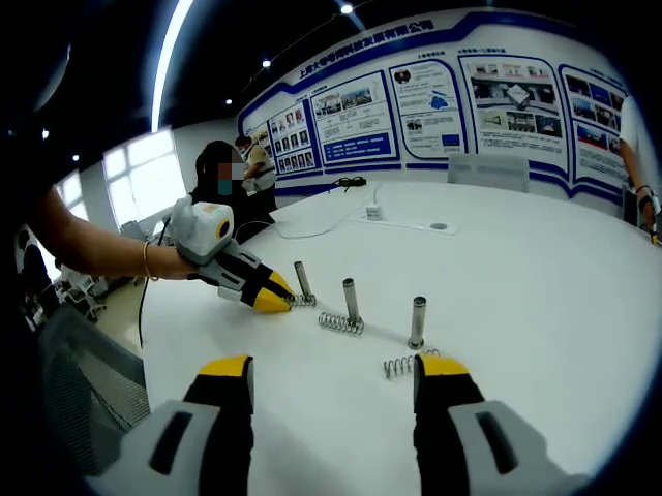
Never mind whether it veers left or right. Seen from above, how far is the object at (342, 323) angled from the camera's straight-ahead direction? 61 deg
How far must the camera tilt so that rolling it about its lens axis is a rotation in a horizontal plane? 67 deg
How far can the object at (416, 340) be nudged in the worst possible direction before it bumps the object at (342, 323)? 5 cm
